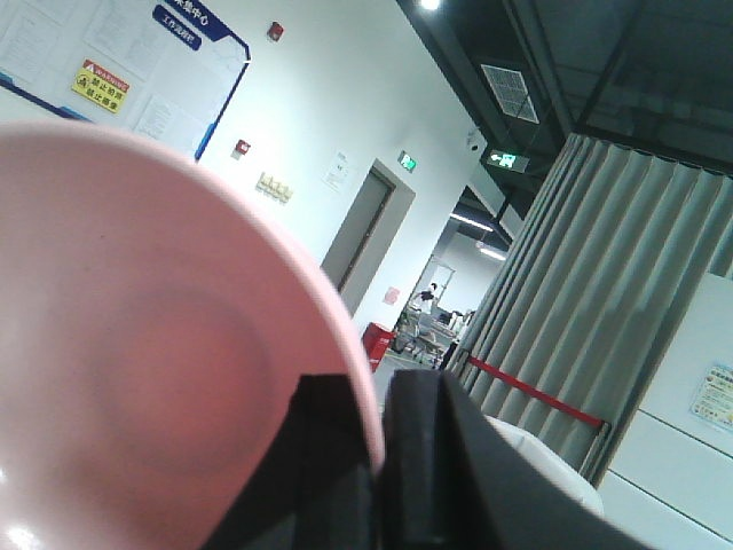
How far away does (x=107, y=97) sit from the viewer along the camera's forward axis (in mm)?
3454

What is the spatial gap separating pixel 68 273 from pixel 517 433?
3.724 ft

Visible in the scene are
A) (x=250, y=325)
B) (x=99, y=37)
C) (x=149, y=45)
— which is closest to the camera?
(x=250, y=325)

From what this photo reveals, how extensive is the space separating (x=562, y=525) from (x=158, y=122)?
404.3 centimetres

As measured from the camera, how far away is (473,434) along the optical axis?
91 millimetres

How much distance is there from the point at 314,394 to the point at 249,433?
0.063m

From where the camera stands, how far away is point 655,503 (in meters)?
2.617

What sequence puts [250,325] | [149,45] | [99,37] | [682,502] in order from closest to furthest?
[250,325] → [682,502] → [99,37] → [149,45]

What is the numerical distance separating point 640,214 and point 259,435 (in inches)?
158.11

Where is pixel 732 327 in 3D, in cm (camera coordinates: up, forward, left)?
(-30.2, 262.9, -170.5)

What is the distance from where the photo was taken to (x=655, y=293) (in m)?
3.552

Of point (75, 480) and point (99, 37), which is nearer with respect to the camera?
point (75, 480)

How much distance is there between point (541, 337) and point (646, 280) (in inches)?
29.61

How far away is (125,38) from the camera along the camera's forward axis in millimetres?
3382

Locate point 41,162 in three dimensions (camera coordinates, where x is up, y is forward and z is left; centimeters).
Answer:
(2.0, 11.2, 6.3)

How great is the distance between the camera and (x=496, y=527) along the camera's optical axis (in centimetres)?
6.9

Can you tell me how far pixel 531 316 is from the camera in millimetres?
3922

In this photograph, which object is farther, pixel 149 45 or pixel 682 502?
pixel 149 45

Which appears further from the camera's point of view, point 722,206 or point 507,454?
point 722,206

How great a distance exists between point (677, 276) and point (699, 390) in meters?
1.080

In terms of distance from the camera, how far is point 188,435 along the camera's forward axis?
16.4 centimetres

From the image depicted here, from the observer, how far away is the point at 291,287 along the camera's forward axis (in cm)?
13.1

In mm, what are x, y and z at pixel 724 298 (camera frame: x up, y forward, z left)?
(-173, 2678, -1699)
